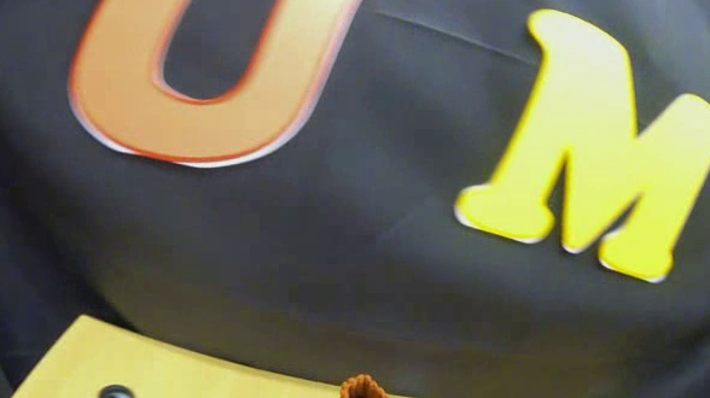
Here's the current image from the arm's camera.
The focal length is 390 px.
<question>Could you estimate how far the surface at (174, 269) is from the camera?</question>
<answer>16.8 inches, roughly.</answer>
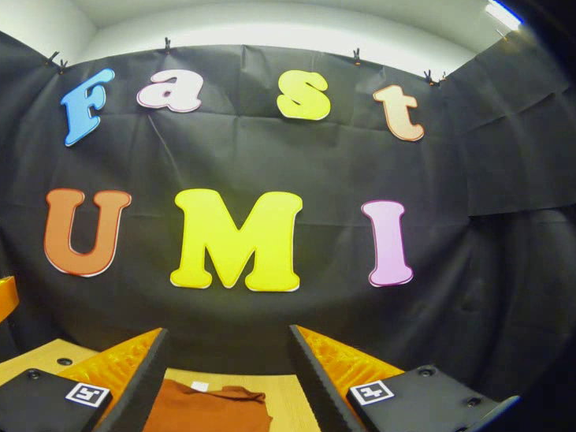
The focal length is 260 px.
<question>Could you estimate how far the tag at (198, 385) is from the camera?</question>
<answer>21.3 inches, roughly.</answer>
